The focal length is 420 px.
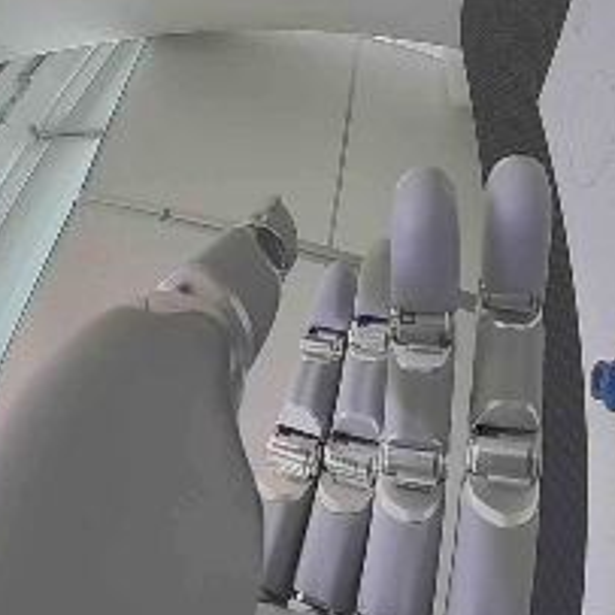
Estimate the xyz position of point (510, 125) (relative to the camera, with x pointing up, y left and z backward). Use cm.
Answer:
(15.4, -21.8, -40.7)

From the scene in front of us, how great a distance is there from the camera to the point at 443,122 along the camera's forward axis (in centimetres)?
146.3

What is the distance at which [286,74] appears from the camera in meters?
1.538

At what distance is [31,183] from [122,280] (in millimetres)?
1240

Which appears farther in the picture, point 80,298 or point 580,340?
point 80,298

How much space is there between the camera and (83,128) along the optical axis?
6.651 feet

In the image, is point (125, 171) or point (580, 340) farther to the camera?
point (125, 171)

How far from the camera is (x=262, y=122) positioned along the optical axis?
1.438 metres

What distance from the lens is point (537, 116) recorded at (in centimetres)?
33.6

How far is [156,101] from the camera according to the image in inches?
58.95

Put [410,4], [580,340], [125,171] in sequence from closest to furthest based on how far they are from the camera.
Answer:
1. [580,340]
2. [410,4]
3. [125,171]

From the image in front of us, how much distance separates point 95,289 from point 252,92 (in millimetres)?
832

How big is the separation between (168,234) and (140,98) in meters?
0.602

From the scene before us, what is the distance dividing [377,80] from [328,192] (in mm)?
501

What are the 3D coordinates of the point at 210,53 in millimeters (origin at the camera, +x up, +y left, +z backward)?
(870, 371, -1602)

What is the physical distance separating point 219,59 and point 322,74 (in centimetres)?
42.7

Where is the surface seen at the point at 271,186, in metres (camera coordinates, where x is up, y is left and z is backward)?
(0.315, 0.111, -1.321)

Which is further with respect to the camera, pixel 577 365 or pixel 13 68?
pixel 13 68

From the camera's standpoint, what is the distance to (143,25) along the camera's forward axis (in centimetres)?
115.9

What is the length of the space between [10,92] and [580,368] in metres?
2.481

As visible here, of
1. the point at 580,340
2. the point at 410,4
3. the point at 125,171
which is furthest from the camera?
the point at 125,171

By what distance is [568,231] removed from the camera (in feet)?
0.851

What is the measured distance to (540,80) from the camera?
328 millimetres
